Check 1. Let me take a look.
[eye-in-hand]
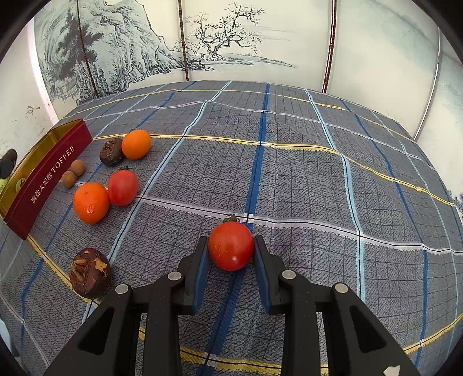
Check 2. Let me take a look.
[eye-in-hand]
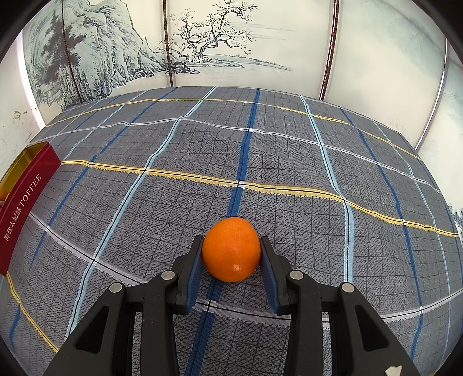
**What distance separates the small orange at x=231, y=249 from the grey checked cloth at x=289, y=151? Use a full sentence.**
In the real scene, the small orange at x=231, y=249 and the grey checked cloth at x=289, y=151 are separated by 15.5 centimetres, point to point.

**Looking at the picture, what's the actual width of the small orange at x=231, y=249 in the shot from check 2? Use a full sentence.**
The breadth of the small orange at x=231, y=249 in the shot from check 2 is about 3.6 centimetres.

